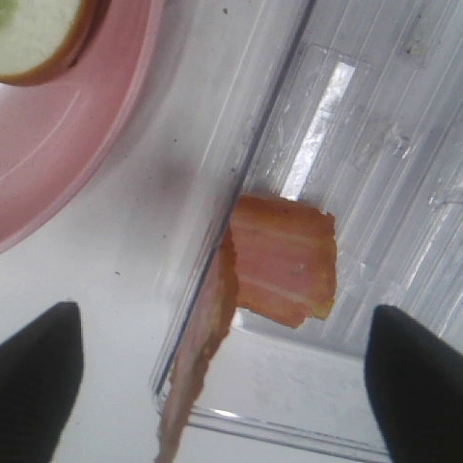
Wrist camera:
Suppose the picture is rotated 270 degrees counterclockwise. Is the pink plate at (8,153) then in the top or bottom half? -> Top.
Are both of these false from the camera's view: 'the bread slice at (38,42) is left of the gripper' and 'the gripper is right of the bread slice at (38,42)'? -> No.
